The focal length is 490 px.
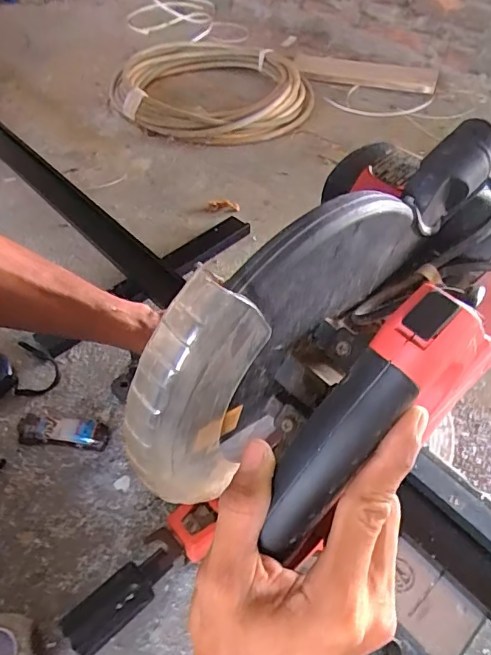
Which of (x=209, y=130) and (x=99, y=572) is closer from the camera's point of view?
(x=99, y=572)

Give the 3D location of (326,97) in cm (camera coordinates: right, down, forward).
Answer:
(18.8, -53.8, 113.5)

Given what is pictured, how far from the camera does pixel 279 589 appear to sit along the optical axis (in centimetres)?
21.4

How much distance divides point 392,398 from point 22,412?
0.523 m

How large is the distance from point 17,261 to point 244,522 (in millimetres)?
315

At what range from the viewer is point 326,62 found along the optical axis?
48.89 inches

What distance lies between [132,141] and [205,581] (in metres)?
0.960

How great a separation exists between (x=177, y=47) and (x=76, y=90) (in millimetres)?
294

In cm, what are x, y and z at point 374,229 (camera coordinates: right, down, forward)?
(8.3, -6.3, 31.3)

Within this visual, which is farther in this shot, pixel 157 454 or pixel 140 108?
pixel 140 108

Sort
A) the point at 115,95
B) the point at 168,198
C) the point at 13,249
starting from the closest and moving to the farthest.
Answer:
the point at 13,249 < the point at 168,198 < the point at 115,95

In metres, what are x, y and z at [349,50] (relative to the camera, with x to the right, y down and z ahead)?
(0.287, -0.768, 1.345)

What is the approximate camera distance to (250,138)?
1.011 meters

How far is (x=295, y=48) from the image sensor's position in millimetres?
1363

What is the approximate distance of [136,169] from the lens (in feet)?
3.100

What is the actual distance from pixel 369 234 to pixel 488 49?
1071 mm

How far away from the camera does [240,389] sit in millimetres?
320

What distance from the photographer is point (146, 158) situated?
977 mm

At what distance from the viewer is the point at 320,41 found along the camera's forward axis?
1396 mm

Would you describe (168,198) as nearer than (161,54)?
Yes

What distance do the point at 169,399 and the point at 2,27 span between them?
1.649 m

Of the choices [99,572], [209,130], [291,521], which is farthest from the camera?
[209,130]

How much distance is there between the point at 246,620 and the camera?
20.6 centimetres
